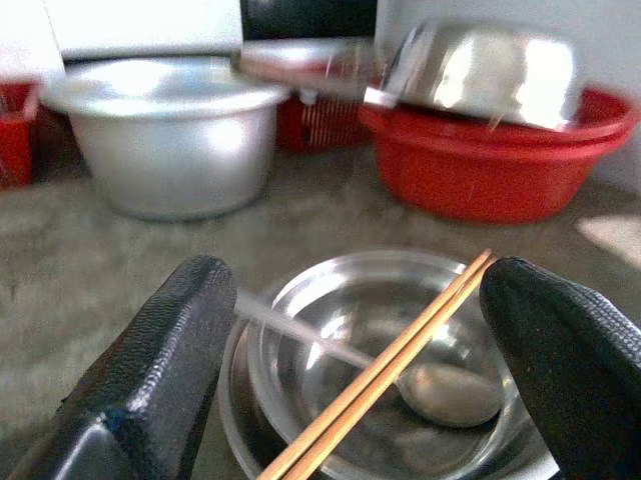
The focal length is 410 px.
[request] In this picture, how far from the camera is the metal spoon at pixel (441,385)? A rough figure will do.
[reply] It's about 219 mm away.
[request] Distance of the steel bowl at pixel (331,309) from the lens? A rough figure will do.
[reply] 251 mm or so.
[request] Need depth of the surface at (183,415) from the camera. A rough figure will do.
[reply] Depth: 66 mm.
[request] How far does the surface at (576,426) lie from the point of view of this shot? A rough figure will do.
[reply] The surface at (576,426) sits about 69 mm away.
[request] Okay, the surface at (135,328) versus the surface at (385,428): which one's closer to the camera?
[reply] Pretty sure it's the surface at (135,328).
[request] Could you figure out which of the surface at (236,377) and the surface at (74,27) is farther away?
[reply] The surface at (74,27) is the farther one.
